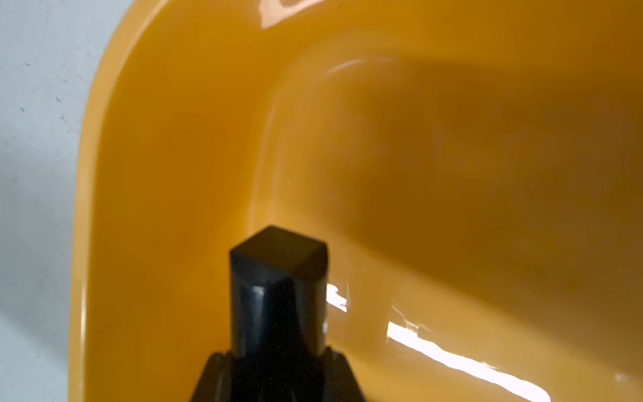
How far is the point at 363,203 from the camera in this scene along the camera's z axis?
0.127 m

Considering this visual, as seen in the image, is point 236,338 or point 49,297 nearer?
point 236,338

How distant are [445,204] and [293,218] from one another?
4.6 cm

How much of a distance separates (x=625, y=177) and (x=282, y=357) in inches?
3.55

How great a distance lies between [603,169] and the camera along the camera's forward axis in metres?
0.107

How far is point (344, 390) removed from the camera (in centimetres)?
8.6

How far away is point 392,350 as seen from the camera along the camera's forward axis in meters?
0.137

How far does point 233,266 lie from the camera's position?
7.9 centimetres

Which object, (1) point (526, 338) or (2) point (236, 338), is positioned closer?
(2) point (236, 338)

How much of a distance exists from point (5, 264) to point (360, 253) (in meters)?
0.194

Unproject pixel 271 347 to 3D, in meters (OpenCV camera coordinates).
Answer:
(-0.010, 0.025, 0.079)

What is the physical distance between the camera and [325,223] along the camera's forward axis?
0.132 m

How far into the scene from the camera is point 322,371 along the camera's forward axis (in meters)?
0.087

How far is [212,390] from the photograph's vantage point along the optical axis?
8.3 cm

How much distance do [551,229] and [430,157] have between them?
33 mm

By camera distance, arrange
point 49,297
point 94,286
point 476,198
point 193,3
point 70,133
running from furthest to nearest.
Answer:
point 49,297, point 70,133, point 476,198, point 94,286, point 193,3

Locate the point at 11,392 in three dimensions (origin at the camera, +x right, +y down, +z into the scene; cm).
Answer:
(-17.7, 10.1, 22.2)

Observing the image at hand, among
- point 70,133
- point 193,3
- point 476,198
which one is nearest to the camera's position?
point 193,3

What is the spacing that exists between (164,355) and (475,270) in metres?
0.091

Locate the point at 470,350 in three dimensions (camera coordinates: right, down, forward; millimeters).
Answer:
(42, 39, 129)

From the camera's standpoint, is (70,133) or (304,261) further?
(70,133)

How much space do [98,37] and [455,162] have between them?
14.1 centimetres

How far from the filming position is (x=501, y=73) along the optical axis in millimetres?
107
